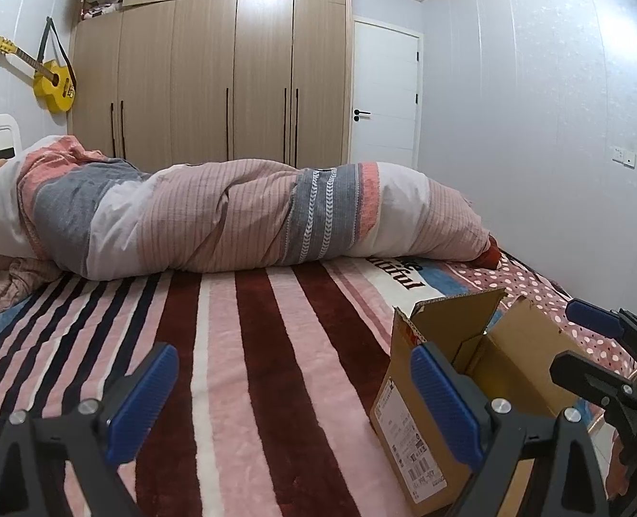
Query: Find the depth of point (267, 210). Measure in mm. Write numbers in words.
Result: five hundred ninety-two millimetres
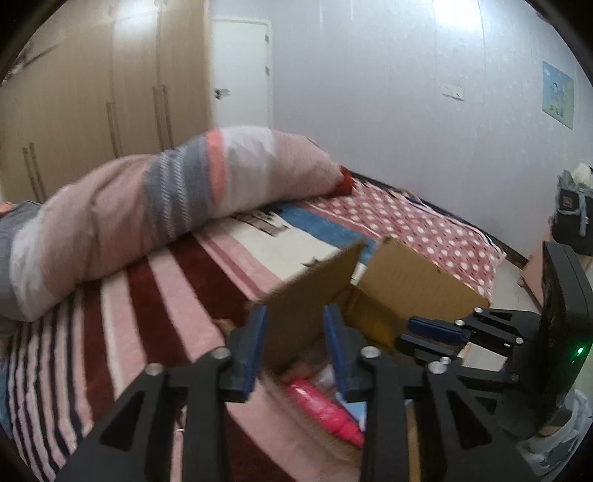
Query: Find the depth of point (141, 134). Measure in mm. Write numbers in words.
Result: one thousand three hundred fifty-nine millimetres
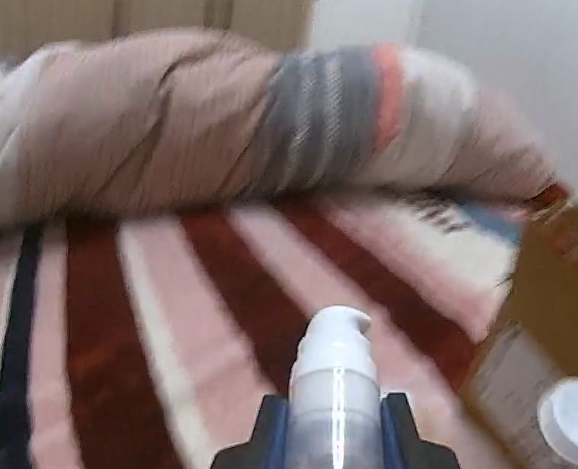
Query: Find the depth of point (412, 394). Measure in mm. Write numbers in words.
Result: three hundred forty-six millimetres
